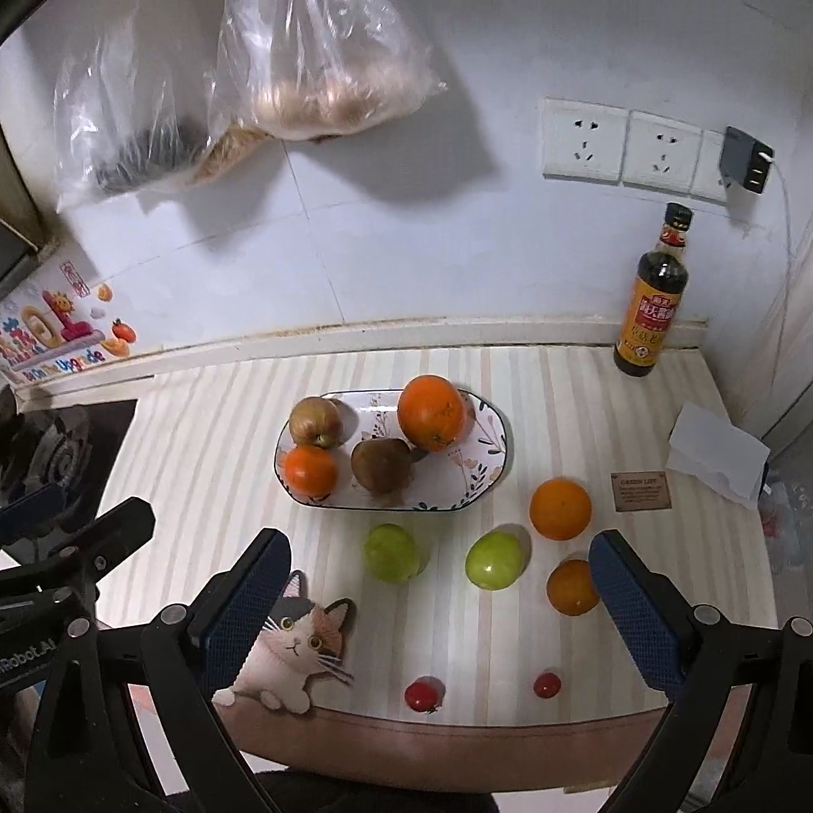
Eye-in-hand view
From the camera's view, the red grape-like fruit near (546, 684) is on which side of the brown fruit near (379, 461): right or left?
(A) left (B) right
(B)
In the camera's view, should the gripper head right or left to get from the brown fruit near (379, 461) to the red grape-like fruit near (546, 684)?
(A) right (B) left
(A)
